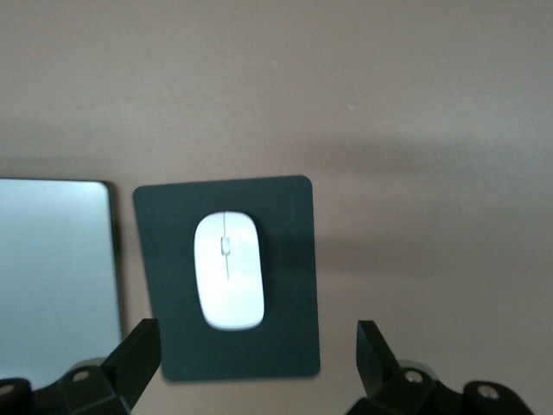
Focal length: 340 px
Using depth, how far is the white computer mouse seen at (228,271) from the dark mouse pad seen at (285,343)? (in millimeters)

98 mm

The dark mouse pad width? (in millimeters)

159 mm

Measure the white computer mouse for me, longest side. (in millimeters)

114 mm

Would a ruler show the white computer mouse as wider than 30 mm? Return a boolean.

True

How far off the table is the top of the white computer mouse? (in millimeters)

16 mm

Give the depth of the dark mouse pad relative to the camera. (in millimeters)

332 mm

